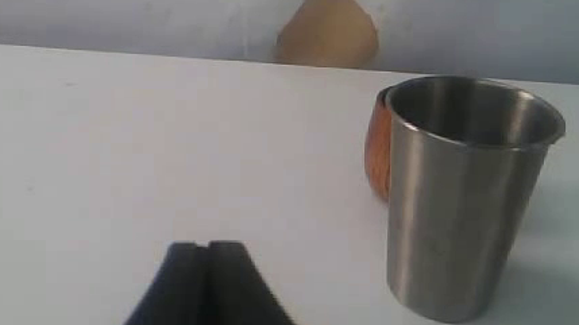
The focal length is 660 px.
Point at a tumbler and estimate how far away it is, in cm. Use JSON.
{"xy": [460, 198], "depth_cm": 32.6}
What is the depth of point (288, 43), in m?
0.727
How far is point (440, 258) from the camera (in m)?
0.350
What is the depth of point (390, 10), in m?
0.695
